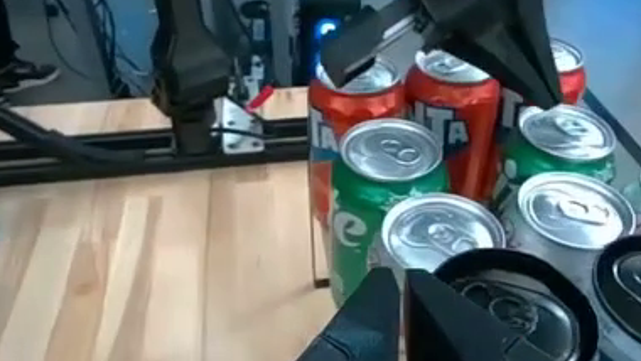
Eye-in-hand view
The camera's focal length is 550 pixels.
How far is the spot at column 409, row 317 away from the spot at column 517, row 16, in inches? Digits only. 9.2
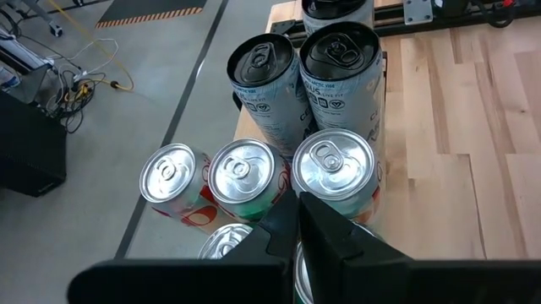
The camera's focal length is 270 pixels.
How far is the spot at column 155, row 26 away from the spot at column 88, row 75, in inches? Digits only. 30.7
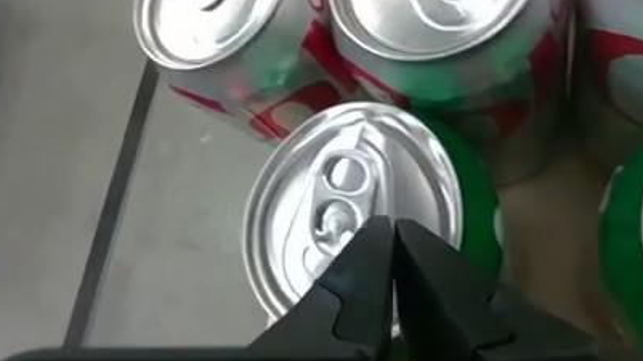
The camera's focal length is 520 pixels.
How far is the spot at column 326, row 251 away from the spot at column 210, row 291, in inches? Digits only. 53.3
